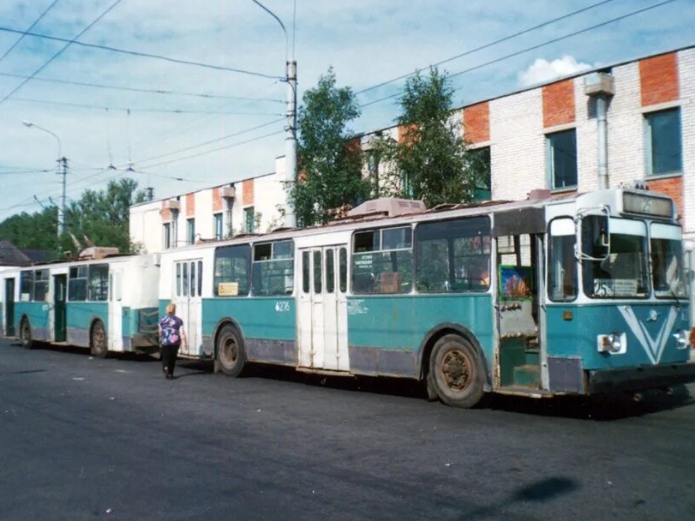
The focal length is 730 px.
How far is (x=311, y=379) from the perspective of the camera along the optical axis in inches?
616

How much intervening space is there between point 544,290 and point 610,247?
101 centimetres

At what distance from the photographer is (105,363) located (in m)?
19.8

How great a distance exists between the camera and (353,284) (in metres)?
13.0

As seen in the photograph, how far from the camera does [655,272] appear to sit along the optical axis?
10132 millimetres

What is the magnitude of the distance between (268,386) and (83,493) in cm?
821

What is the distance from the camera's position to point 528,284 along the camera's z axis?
11023mm

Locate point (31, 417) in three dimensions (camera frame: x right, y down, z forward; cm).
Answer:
(-453, 225, 1032)

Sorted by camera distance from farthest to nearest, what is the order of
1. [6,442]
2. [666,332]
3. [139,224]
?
1. [139,224]
2. [666,332]
3. [6,442]

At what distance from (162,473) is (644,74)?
17011 millimetres

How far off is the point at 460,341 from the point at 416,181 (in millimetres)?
10286

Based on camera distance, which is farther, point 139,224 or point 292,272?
point 139,224

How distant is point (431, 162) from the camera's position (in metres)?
20.4

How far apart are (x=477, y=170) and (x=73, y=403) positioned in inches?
570

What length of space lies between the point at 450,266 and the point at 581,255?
234cm

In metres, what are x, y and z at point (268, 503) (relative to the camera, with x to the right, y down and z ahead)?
(-0.64, 1.97, 5.91)

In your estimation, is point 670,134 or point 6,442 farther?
point 670,134

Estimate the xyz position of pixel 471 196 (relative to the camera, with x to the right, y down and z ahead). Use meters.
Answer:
(3.56, -1.84, 21.14)

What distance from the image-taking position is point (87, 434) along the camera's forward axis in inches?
353

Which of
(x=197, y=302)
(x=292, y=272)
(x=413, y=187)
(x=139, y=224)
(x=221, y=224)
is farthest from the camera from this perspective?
(x=139, y=224)

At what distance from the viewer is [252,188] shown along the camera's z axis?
3369 cm

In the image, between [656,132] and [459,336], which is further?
[656,132]

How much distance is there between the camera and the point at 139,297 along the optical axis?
20.2 meters
